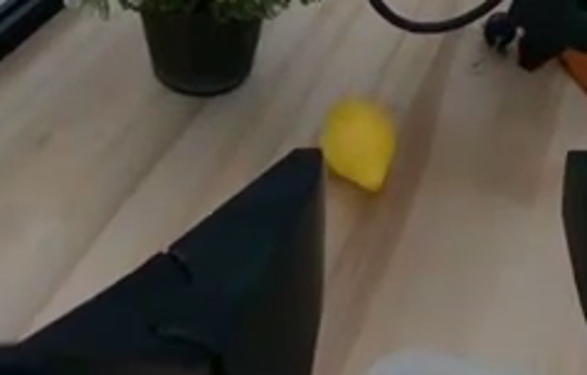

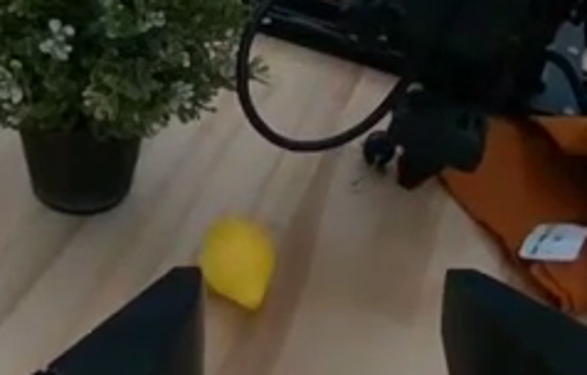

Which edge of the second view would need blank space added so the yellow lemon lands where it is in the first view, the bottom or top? Bottom.
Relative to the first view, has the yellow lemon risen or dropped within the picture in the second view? Dropped.
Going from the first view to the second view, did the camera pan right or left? Right.
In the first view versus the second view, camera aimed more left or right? Left.
